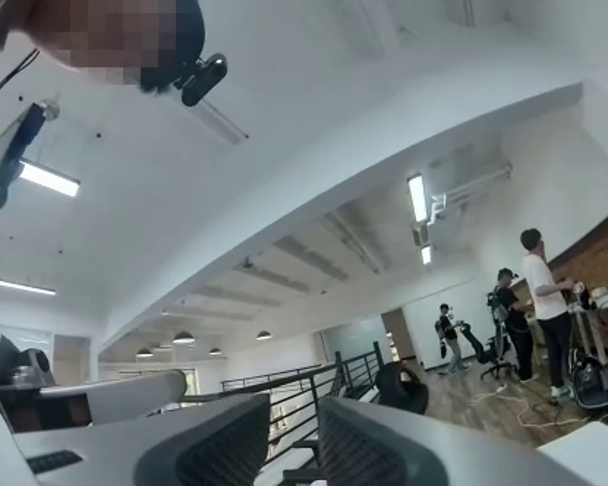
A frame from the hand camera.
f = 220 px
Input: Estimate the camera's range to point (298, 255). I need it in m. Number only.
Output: 4.563
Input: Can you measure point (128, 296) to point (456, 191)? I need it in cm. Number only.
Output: 496.5
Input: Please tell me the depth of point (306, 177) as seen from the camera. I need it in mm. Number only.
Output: 1527
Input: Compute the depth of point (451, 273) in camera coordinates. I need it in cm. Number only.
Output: 467.4
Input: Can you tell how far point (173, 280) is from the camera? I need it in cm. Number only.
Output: 208.2
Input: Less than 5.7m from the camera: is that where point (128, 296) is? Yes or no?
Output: yes
